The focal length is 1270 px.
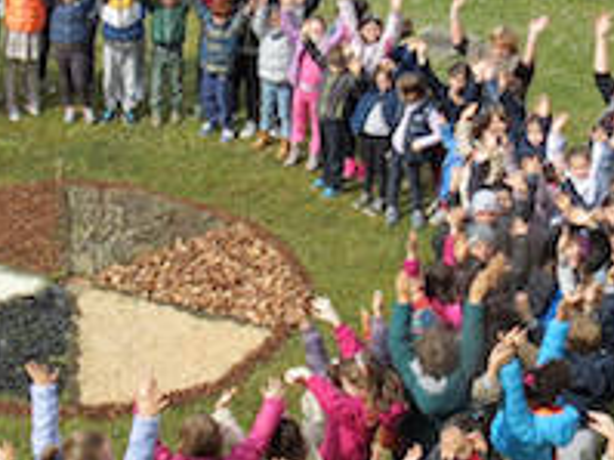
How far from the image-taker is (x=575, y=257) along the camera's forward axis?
860cm

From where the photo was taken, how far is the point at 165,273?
11.0 meters

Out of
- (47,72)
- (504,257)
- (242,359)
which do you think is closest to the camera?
(504,257)

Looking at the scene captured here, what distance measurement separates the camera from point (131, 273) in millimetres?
11026

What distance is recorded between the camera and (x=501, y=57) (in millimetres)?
11276

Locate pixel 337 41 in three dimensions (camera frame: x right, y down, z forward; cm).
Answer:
(30, -186, 1251)

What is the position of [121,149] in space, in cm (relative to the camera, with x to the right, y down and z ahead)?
(-195, -85, 1326)

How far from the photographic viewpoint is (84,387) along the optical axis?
31.3 feet

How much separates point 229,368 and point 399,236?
2.73m

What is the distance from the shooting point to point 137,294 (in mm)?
10749

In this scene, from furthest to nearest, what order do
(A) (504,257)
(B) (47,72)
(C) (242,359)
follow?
(B) (47,72) > (C) (242,359) > (A) (504,257)

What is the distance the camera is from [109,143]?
13.4 meters

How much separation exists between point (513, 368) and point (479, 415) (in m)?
0.69

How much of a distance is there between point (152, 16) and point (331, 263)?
377 centimetres

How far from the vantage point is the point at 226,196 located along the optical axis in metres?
12.5

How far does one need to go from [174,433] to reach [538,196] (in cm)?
327

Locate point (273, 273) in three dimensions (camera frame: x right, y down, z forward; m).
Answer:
(-0.30, 0.38, 11.17)

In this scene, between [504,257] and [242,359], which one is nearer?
[504,257]

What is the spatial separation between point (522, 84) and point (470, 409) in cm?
453

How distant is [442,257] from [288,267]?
88.4 inches

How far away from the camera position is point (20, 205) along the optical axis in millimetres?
11984

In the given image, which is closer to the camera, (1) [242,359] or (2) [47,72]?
(1) [242,359]
